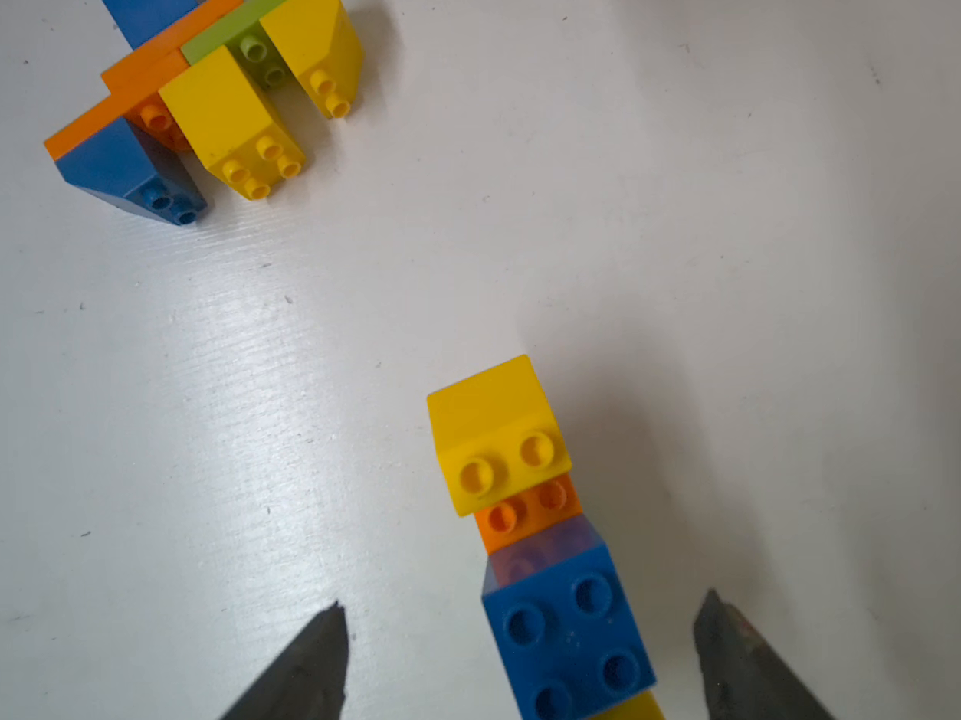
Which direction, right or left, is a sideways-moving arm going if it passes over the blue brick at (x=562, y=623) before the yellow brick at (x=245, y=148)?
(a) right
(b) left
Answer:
b
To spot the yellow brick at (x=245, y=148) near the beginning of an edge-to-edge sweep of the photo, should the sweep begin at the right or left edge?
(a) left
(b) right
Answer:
a
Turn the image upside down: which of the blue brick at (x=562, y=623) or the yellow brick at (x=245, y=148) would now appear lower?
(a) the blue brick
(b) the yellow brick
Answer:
b
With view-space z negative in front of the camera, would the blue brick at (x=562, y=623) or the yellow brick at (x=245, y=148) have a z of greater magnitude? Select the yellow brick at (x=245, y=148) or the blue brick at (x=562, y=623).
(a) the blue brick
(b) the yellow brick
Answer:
b
